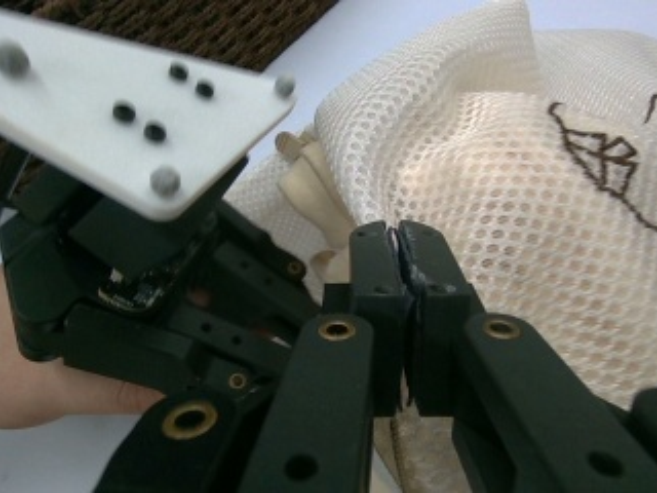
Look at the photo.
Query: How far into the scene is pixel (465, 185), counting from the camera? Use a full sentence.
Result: Pixel (465, 185) sits 13.3 cm from the camera.
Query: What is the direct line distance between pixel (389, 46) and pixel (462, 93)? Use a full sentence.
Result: The direct distance between pixel (389, 46) and pixel (462, 93) works out to 21.5 cm.
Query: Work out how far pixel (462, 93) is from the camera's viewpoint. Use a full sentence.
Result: The distance between the lens and pixel (462, 93) is 16.3 cm.
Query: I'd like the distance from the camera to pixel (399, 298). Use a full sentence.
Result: In this image, the depth of pixel (399, 298) is roughly 7.8 cm.
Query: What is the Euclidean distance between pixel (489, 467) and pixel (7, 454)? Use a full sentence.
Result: The segment joining pixel (489, 467) and pixel (7, 454) has a length of 30.5 cm.
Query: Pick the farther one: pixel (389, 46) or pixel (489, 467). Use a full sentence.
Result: Of pixel (389, 46) and pixel (489, 467), the camera is farther from pixel (389, 46).
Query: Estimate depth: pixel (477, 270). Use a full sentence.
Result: Along the camera's viewing axis, pixel (477, 270) is 12.4 cm out.
